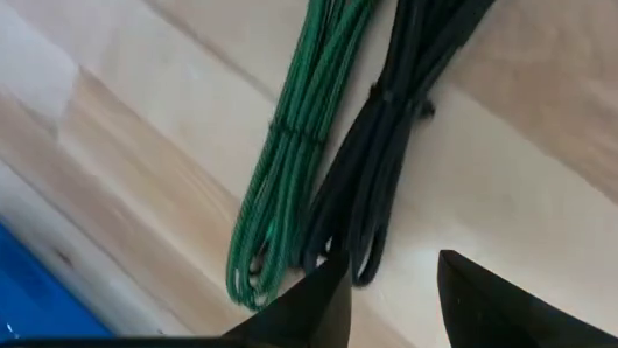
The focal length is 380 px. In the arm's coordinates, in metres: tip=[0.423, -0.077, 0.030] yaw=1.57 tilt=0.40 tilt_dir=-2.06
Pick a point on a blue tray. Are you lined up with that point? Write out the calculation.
Blue tray: at (36, 311)
Where the gripper would land: (422, 240)
Error right in the image ≈ -0.190 m
Error up in the image ≈ -0.047 m
Image right, in the arm's axes = (cos(yaw), sin(yaw)) = (cos(1.57), sin(1.57)) = (0.001, 1.000)
Image up, in the arm's axes = (-sin(yaw), cos(yaw)) = (-1.000, 0.001)
Move = error right * image right + error up * image up = -0.190 * (0.001, 1.000) + (-0.047) * (-1.000, 0.001) = (0.047, -0.190) m
Goal = tip + move = (0.423, -0.077) + (0.047, -0.190) = (0.470, -0.267) m
Distance to move = sqrt(0.047^2 + (-0.190)^2) = 0.196 m
Lined up (within 0.02 m)? 0.196 >= 0.02, so no
